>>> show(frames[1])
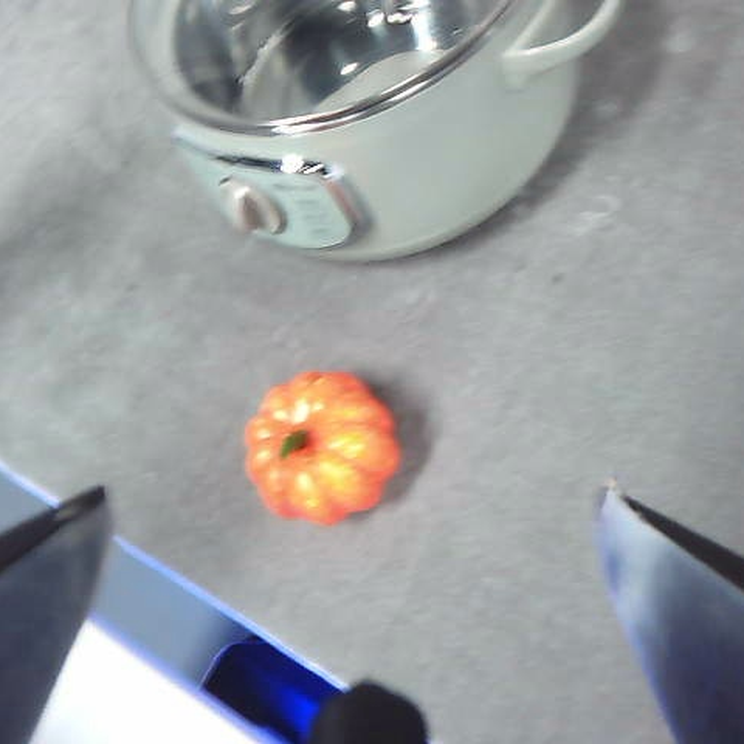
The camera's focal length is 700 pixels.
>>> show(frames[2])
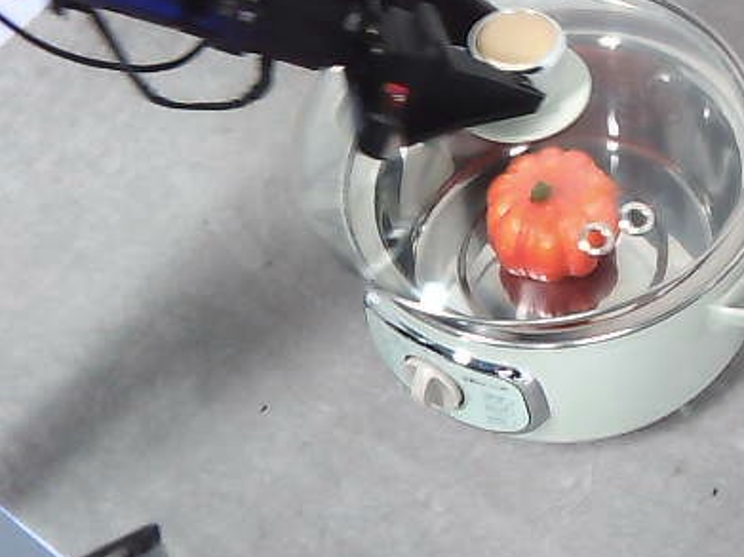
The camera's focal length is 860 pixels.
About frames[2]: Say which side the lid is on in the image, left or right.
right
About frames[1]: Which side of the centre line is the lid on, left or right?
left
